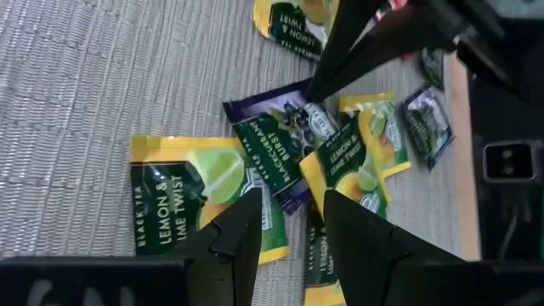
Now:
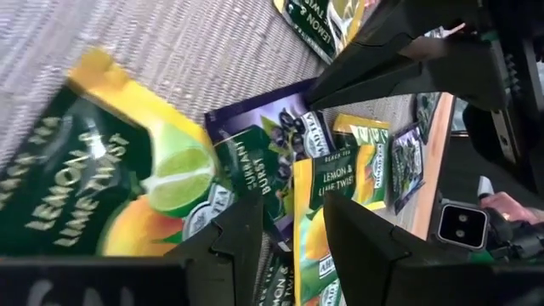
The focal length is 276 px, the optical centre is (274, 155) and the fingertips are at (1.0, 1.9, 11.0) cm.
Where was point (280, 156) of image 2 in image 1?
[291, 133]
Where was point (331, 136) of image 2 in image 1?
[335, 119]
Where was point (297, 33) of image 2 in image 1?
[285, 47]
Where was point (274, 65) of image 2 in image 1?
[273, 77]
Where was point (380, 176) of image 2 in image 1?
[397, 140]
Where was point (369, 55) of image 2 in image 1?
[346, 44]
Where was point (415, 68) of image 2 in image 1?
[379, 43]
